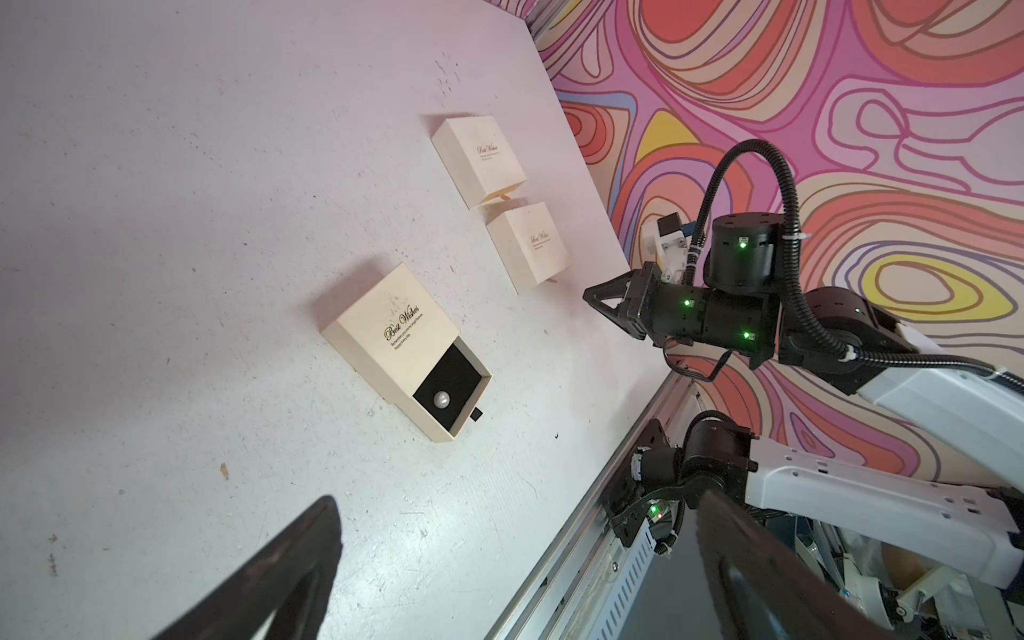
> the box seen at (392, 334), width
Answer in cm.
8.3 cm
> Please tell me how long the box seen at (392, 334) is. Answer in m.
0.132 m
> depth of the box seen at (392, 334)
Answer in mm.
286 mm
